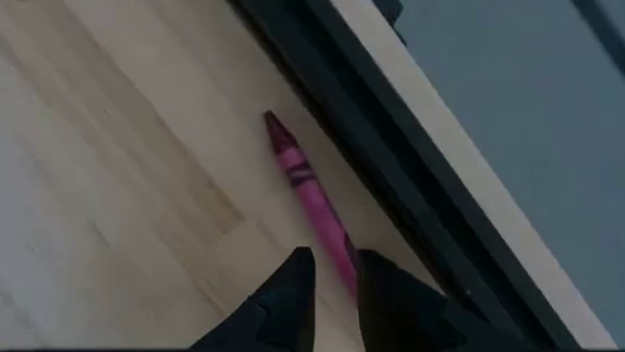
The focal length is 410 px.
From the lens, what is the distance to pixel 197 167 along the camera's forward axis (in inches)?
5.22

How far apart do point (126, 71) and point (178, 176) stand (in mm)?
37

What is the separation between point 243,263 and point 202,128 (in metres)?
0.05

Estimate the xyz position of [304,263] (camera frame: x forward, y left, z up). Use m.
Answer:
(0.095, 0.002, -0.020)

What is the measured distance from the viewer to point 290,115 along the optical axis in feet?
0.46

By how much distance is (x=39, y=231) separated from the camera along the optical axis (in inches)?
4.80

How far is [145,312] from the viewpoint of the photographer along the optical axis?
0.413 feet

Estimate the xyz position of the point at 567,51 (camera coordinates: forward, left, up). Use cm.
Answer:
(48.4, -29.4, 14.4)

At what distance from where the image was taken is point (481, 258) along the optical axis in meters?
0.13

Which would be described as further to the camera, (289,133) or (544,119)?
(544,119)

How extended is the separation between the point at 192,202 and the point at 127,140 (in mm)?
28

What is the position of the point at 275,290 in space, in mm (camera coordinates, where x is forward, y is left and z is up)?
(78, 7, -22)

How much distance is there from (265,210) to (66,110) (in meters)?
0.07

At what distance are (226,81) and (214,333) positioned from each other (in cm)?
9.4

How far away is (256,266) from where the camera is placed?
0.439ft

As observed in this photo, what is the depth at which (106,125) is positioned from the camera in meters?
0.13

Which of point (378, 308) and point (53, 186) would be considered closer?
point (378, 308)

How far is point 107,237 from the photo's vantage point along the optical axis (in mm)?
126

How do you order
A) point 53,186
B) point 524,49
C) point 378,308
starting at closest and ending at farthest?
point 378,308, point 53,186, point 524,49

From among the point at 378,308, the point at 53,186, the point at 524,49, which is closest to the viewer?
the point at 378,308

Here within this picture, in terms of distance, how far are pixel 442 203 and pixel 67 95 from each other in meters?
0.12

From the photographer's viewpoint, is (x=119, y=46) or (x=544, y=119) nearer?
(x=119, y=46)

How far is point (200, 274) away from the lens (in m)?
0.13
